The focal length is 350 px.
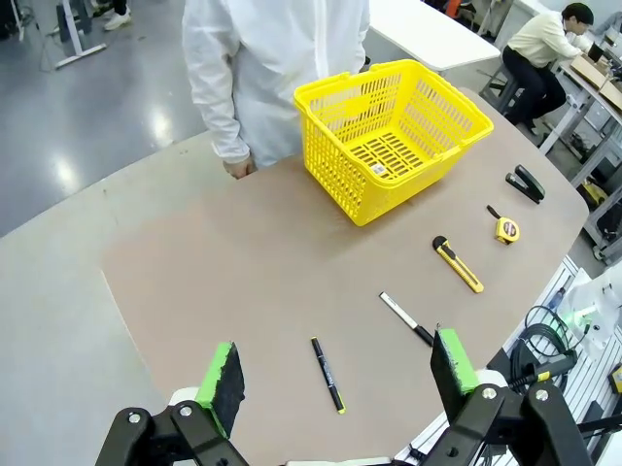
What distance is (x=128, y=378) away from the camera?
4.091ft

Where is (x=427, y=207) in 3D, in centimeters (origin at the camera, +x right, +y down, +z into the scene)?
(26.0, -6.4, 74.4)

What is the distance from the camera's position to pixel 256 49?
24.12 inches

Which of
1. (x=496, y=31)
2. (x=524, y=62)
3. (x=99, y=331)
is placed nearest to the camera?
(x=99, y=331)

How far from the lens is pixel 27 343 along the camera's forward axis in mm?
1208

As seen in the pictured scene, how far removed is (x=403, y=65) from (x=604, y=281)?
2.444 ft

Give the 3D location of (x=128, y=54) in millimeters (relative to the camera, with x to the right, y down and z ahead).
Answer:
(-1484, -1495, 2362)

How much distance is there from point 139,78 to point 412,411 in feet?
8.688

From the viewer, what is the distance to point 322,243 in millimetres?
664

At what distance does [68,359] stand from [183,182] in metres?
1.072

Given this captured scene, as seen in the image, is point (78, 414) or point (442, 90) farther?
point (78, 414)

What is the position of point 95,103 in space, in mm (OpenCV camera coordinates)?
(-1502, -937, 2037)

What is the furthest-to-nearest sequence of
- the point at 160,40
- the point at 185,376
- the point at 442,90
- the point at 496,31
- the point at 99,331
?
the point at 496,31 > the point at 160,40 > the point at 99,331 > the point at 442,90 > the point at 185,376

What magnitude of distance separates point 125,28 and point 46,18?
1.595 meters

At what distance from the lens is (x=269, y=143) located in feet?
2.821

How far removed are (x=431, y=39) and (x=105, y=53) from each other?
8.630 ft

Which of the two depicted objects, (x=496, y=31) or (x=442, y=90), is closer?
(x=442, y=90)

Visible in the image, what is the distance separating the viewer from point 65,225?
5.075 ft

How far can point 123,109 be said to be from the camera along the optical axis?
2.024 meters

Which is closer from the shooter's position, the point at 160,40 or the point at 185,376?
the point at 185,376

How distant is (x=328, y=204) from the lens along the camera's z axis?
712 millimetres

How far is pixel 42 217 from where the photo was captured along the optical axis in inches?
60.83

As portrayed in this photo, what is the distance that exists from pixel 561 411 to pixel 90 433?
1600 mm
